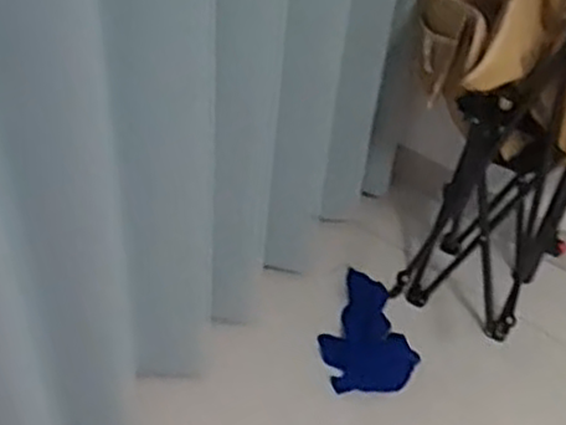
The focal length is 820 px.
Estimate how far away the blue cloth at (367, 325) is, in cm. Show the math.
Endpoints: (351, 268), (351, 393)
True size ~ 22.9 cm
Size in pixels = 393 - 268 = 125 px
Distance = focal length * true size / size in pixels = 820 * 22.9 / 125 = 150.2 cm
